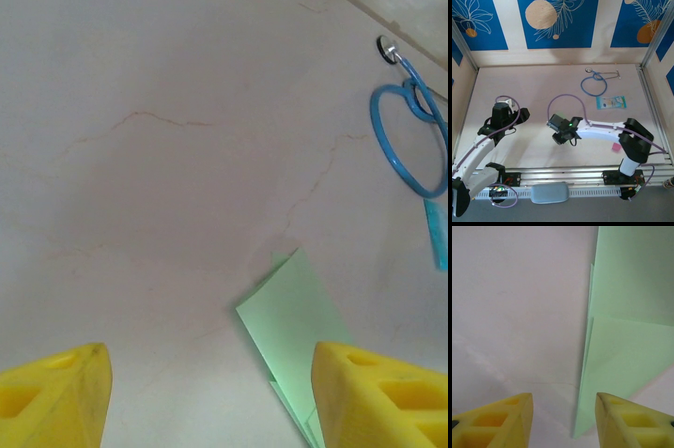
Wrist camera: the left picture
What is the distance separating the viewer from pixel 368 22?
53.3 centimetres

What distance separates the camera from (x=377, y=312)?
1.205 ft

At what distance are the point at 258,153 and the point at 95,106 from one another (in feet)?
0.47

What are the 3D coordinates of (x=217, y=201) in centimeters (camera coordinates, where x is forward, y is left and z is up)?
(29.1, 0.5, 1.8)

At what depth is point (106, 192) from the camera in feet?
0.79

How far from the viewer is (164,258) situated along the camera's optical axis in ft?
0.82

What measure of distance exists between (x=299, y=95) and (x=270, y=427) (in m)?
0.31

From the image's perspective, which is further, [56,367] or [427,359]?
[427,359]

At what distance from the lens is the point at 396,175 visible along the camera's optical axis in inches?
18.09

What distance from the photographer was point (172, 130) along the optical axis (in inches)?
11.22

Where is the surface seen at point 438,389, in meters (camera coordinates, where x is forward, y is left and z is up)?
(0.070, -0.039, -0.031)

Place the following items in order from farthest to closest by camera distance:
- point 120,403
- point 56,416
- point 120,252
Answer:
point 120,252 → point 120,403 → point 56,416

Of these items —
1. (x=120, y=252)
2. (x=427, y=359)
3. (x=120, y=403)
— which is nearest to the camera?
(x=120, y=403)

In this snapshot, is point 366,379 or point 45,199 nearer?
point 366,379

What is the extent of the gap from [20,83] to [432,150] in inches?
20.72

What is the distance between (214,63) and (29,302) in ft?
0.82

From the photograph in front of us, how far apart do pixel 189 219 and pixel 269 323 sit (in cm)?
10.2

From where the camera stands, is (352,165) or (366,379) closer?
(366,379)

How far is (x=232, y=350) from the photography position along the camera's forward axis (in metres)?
0.26

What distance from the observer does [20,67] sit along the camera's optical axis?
22.9 centimetres

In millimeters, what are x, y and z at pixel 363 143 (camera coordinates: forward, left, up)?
(437, -161, 94)

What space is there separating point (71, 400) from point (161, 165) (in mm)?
217

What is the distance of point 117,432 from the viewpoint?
20.5 cm
